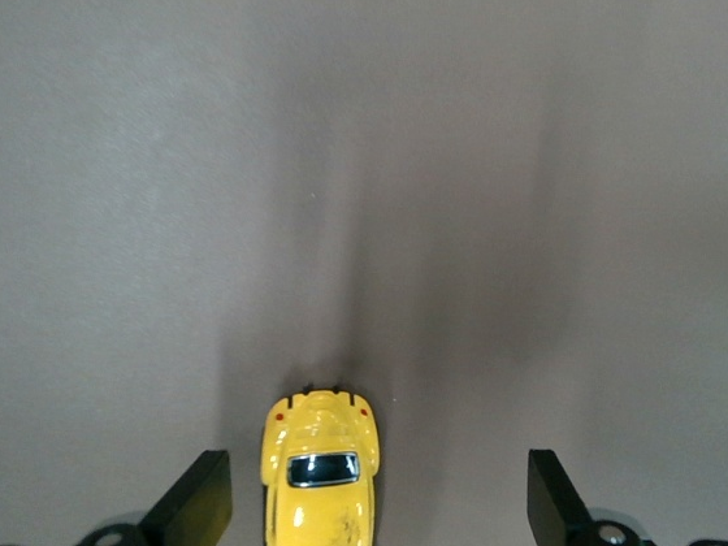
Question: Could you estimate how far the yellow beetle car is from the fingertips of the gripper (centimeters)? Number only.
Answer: 3.2

